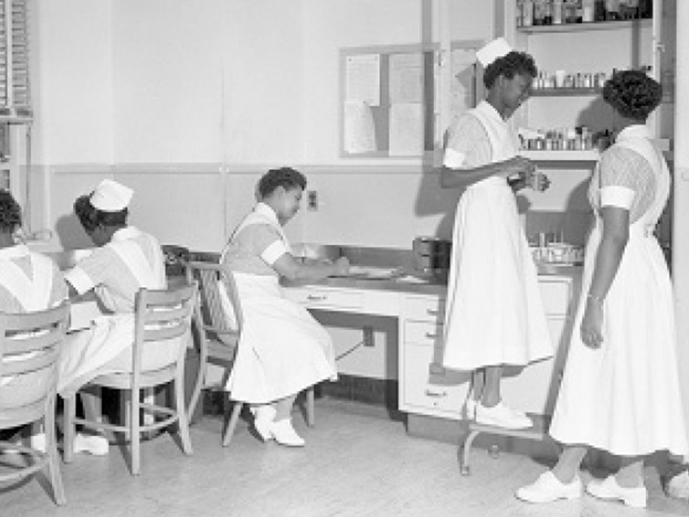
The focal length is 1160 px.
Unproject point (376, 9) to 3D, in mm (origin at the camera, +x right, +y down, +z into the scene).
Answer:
(166, -1278, 5933)

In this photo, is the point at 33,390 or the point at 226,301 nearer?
the point at 33,390

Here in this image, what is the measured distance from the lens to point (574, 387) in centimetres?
418

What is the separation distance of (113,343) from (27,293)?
2.10 feet

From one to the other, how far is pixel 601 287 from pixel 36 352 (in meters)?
1.99

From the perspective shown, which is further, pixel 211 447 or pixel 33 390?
pixel 211 447

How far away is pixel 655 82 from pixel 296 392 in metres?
2.01

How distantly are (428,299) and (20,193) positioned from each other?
91.7 inches

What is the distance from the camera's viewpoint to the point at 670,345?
4103mm

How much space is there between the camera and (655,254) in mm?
4130

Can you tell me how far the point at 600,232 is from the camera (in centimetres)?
413

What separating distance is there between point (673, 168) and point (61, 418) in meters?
2.97

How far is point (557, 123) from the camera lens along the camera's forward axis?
532 centimetres

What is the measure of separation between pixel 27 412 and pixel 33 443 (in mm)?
733

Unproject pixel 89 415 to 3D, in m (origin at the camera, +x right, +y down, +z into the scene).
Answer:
(-1.11, 0.68, 5.01)

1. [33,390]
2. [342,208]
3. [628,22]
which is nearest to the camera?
[33,390]

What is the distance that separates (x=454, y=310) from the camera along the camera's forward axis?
185 inches

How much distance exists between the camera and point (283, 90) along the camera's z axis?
242 inches

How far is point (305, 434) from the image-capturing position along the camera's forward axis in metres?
5.34

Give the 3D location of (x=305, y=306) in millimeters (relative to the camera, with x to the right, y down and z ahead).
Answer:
(-188, 231, 5556)

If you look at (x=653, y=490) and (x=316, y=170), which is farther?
(x=316, y=170)

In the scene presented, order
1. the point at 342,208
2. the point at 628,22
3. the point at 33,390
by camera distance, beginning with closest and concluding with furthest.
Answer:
the point at 33,390
the point at 628,22
the point at 342,208

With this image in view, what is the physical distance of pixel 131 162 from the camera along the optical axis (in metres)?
6.41
